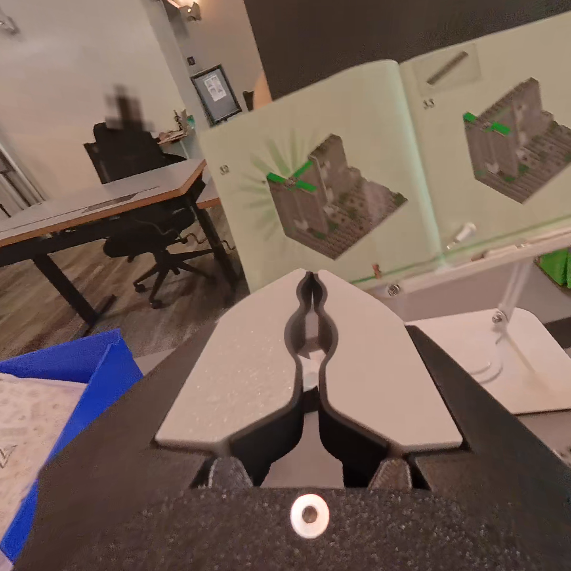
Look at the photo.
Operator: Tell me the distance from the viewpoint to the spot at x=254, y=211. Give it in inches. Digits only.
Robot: 11.9
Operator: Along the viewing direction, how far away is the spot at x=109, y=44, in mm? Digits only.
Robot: 3684
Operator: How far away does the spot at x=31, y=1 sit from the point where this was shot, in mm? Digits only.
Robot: 3543
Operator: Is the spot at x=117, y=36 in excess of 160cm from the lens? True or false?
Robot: True
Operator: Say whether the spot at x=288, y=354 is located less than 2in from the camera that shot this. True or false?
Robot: False
